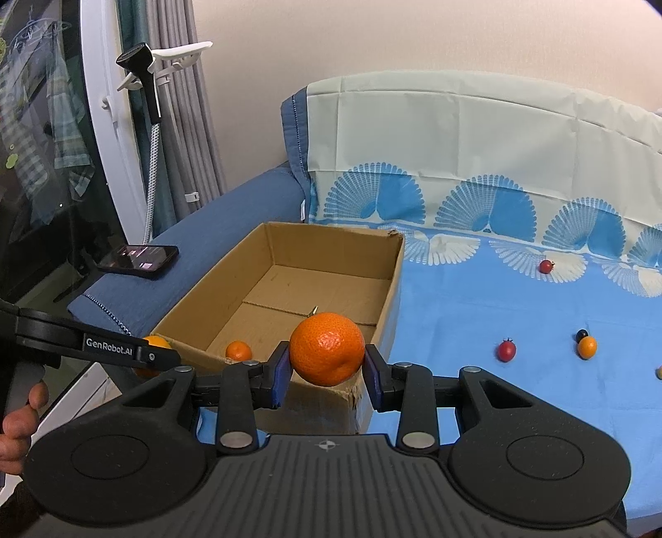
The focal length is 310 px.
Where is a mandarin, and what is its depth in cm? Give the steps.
Pixel: (327, 344)
Edge pixels: (289, 349), (364, 349)
Apparent span = 364 - 289 = 75 px
True span ~ 3.2 cm
Distance = focal length * true span / apparent span = 310 * 3.2 / 75 = 13.2 cm
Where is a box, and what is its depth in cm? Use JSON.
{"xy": [284, 271], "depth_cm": 64.0}
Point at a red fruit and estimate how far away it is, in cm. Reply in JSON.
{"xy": [507, 350], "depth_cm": 41.9}
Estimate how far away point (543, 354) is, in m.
0.414
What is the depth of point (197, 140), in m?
1.000
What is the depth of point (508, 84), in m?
0.547
